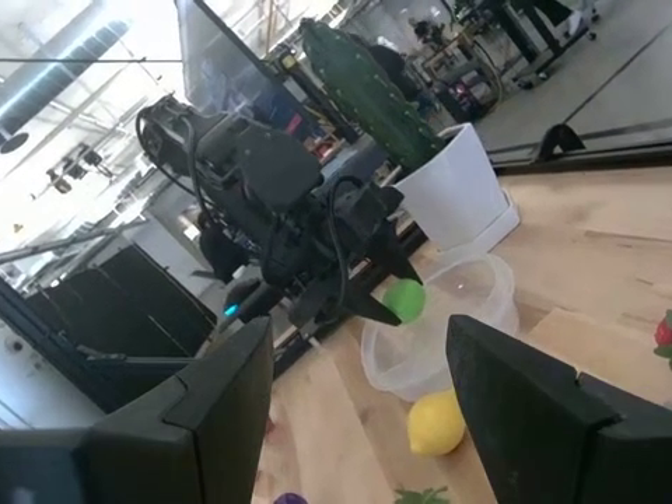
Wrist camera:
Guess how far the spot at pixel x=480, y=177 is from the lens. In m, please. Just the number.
0.566
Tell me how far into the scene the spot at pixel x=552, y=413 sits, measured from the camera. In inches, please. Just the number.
2.6
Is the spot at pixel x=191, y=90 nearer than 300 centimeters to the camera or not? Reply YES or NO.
YES
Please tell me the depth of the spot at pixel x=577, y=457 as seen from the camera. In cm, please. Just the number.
6.2
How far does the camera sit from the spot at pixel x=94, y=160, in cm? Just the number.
468.8
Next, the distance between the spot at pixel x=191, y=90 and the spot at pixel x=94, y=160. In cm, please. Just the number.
390.1
